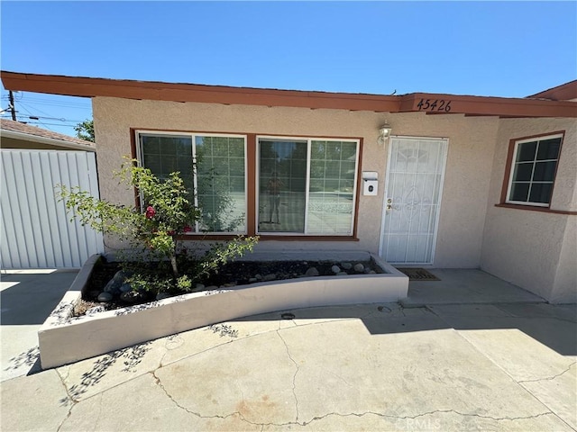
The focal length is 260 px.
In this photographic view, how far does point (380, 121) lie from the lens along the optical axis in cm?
469

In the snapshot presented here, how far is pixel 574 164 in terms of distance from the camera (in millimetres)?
3762

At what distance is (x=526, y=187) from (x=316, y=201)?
3.62m

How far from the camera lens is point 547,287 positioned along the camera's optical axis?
161 inches

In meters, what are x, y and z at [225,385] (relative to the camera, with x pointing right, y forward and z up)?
(-0.56, 2.38, -1.53)

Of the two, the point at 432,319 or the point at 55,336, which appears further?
the point at 432,319

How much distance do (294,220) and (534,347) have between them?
3.64 meters

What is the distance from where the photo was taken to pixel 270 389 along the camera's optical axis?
236cm

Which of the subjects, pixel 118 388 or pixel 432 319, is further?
pixel 432 319

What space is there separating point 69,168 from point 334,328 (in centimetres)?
496

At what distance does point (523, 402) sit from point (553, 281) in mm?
2713

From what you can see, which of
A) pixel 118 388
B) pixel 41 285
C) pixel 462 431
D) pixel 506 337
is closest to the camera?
pixel 462 431

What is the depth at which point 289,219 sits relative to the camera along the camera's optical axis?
500cm

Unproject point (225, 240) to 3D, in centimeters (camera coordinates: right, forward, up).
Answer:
(-112, 475, -44)

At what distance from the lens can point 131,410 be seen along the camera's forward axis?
83.7 inches

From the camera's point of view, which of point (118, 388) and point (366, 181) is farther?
point (366, 181)

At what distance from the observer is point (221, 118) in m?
4.39

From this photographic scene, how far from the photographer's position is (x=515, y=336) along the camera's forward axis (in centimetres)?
323

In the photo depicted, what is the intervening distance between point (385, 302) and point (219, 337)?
2413 millimetres

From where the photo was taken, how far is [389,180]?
5.00 meters

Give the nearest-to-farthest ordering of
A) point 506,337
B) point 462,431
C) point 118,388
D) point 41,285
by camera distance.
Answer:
1. point 462,431
2. point 118,388
3. point 506,337
4. point 41,285

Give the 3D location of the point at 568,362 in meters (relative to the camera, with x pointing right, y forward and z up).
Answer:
(2.96, 2.80, -1.55)

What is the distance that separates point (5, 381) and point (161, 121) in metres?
3.62
